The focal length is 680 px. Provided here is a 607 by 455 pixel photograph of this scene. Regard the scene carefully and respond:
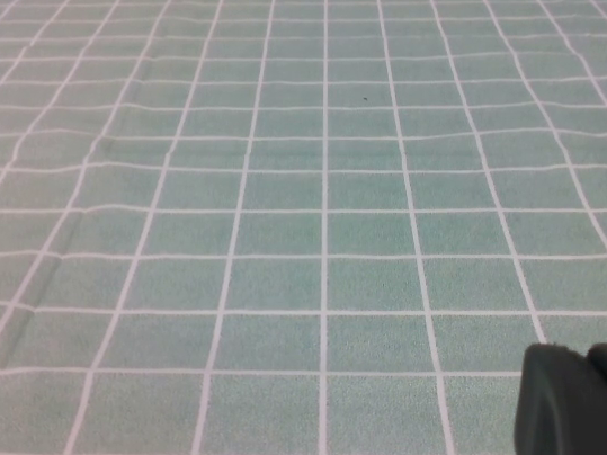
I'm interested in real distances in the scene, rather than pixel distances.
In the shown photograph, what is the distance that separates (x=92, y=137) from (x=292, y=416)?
26.7 cm

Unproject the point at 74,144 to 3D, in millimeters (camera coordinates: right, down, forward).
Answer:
(-150, -54, 453)

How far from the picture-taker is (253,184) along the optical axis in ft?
1.357

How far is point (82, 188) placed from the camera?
0.410 metres

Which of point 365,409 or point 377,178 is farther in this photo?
point 377,178

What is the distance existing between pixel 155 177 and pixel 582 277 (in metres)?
0.250

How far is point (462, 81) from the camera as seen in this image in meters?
0.517

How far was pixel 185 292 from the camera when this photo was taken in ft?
1.101

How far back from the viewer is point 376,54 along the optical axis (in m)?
0.562

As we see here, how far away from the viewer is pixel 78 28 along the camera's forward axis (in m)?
0.621

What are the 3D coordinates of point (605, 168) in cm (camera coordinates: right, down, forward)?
(18.3, -3.6, 41.5)

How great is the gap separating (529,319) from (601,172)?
0.141 m

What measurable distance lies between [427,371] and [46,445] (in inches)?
6.22

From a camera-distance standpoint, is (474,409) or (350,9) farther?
(350,9)

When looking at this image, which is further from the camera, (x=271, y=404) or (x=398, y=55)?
(x=398, y=55)

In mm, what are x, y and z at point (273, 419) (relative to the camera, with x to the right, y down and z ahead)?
(-12, 78, 275)

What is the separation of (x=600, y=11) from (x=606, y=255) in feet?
1.165

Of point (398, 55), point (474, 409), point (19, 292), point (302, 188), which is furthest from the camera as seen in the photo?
point (398, 55)

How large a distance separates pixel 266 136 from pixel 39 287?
0.185m

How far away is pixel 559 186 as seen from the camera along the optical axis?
40.2 cm

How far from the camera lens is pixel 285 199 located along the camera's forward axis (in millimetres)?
400

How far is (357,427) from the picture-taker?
271 mm

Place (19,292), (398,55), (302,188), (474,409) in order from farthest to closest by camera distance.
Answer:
(398,55) → (302,188) → (19,292) → (474,409)
